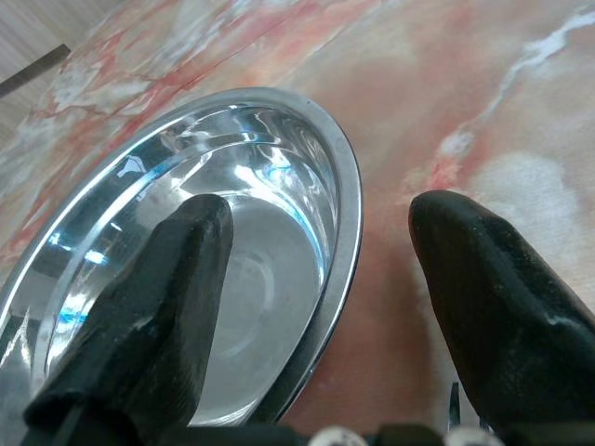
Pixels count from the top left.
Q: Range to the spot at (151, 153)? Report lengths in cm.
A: 17.1
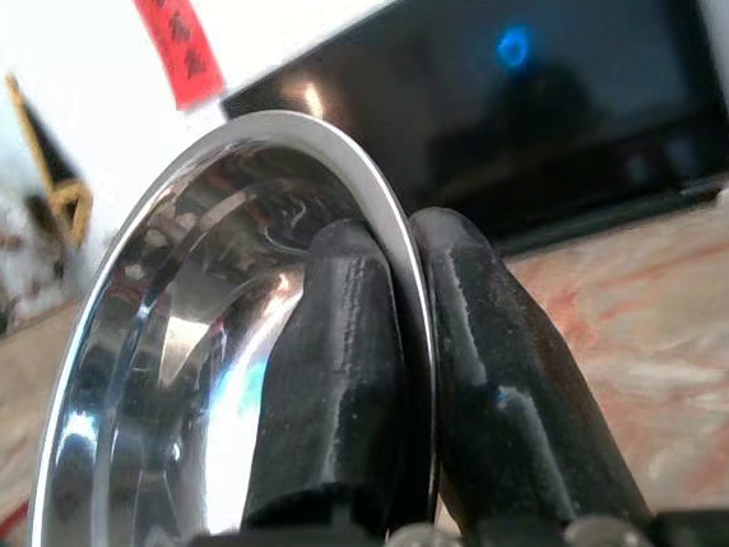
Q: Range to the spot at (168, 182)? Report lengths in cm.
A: 15.0
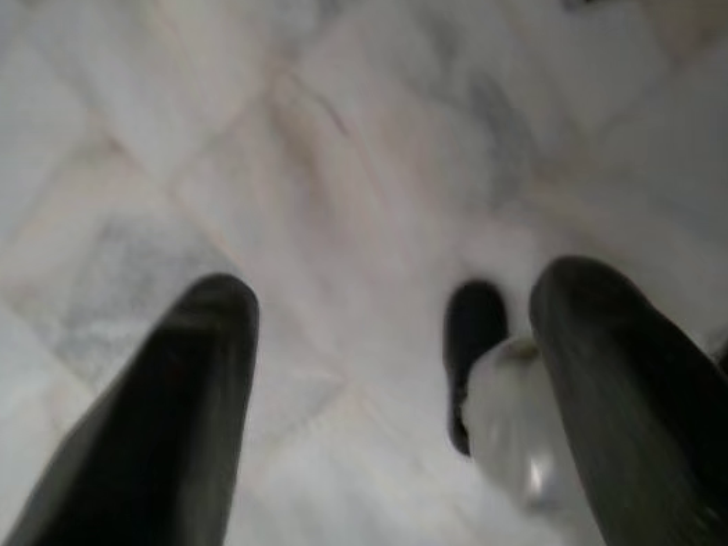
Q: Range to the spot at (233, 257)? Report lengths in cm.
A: 66.7
